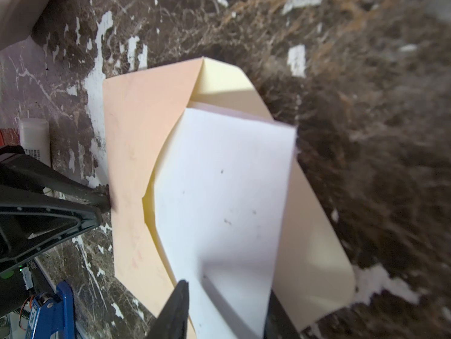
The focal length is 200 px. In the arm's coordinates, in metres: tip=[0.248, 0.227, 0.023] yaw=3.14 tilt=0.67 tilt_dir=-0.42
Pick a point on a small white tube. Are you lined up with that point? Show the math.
Small white tube: at (33, 128)
Spot straight below the gripper: (218, 274)
Gap right in the image ≈ -0.251 m
Gap up in the image ≈ 0.051 m
Image right, in the arm's axes = (cos(yaw), sin(yaw)) = (cos(3.14), sin(3.14)) = (-1.000, 0.002)
Image up, in the arm's axes = (-sin(yaw), cos(yaw)) = (-0.002, -1.000)
Move = gap right * image right + gap up * image up = -0.251 * (-1.000, 0.002) + 0.051 * (-0.002, -1.000) = (0.251, -0.052) m
New position = tip + move = (0.248, 0.227) + (0.251, -0.052) = (0.499, 0.175) m
Length of the move = sqrt(0.251^2 + (-0.052)^2) = 0.256 m
Lined up (within 0.02 m)? 0.256 >= 0.02, so no
